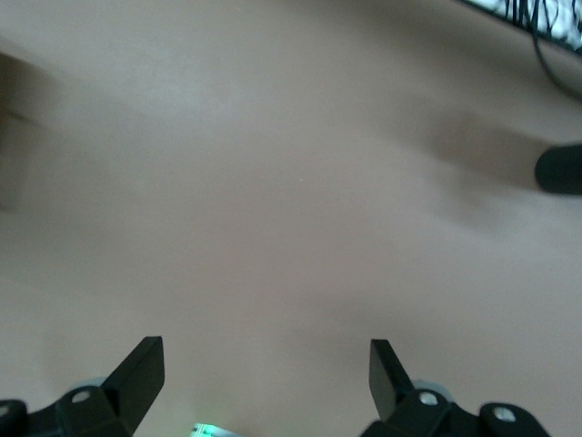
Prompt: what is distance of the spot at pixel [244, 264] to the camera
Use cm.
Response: It's roughly 67.5 cm from the lens.

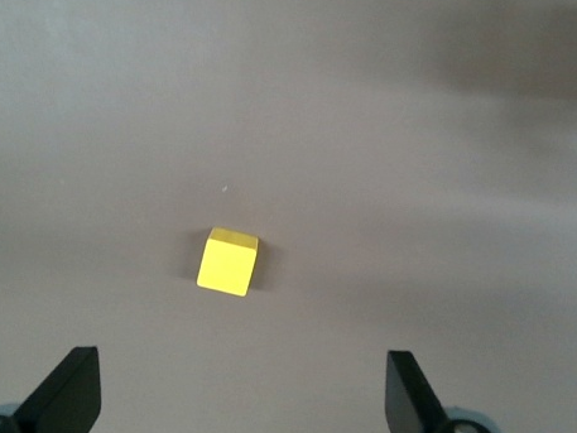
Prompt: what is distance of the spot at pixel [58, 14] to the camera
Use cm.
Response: It's roughly 47.9 cm from the lens.

